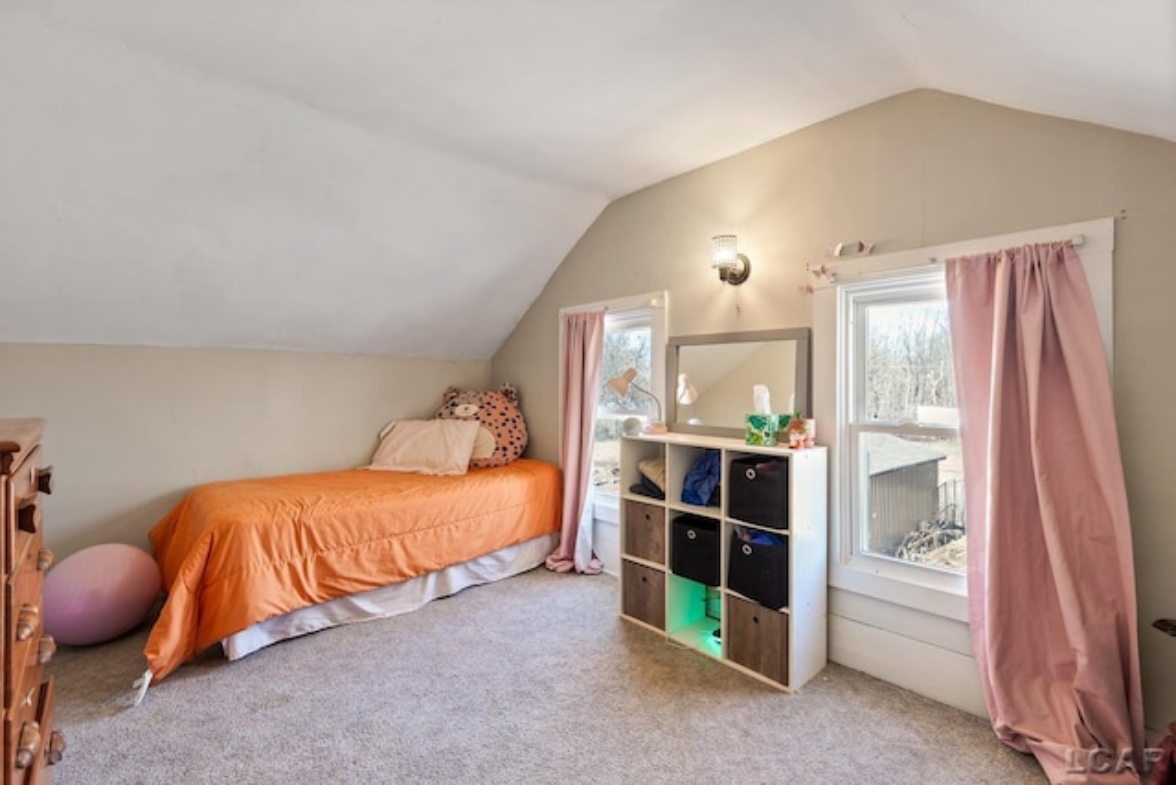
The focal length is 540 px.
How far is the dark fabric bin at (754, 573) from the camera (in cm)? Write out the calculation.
Opposite edges: (761, 530), (762, 605)
Actual size ≈ 31.5 cm
Size in pixels = √((762 − 761)² + (605 − 530)²) = 75 px
Depth = focal length × actual size ÷ size in pixels = 540 × 31.5 ÷ 75 = 226.8 cm
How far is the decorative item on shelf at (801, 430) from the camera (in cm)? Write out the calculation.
Opposite edges: (801, 416), (801, 449)
Actual size ≈ 14.5 cm
Size in pixels = 449 − 416 = 33 px
Depth = focal length × actual size ÷ size in pixels = 540 × 14.5 ÷ 33 = 237.3 cm
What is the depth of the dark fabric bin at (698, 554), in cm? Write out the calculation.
Opposite edges: (695, 515), (695, 581)
Actual size ≈ 31.3 cm
Size in pixels = 581 − 515 = 66 px
Depth = focal length × actual size ÷ size in pixels = 540 × 31.3 ÷ 66 = 256.1 cm
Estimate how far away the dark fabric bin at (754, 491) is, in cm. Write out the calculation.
Opposite edges: (758, 454), (758, 526)
Actual size ≈ 30.2 cm
Size in pixels = 526 − 454 = 72 px
Depth = focal length × actual size ÷ size in pixels = 540 × 30.2 ÷ 72 = 226.5 cm
